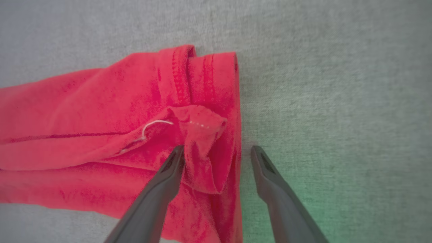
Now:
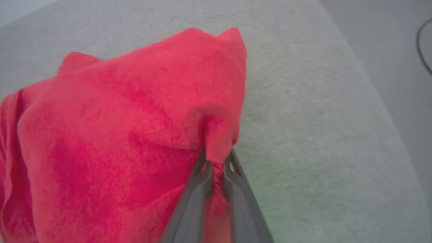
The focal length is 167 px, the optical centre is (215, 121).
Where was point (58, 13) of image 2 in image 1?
out of view
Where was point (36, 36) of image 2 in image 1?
out of view
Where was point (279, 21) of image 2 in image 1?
out of view
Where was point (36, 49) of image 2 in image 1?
out of view
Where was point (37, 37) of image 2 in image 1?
out of view
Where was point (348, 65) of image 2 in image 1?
out of view
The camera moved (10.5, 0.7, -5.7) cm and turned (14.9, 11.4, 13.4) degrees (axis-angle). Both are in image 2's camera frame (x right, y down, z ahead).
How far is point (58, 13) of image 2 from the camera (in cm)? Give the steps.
Match in image 1: out of view, so can't triangulate
Depth by eye ≈ 23.7 cm
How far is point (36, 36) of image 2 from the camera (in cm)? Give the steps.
Match in image 1: out of view, so can't triangulate
Depth by eye ≈ 22.3 cm
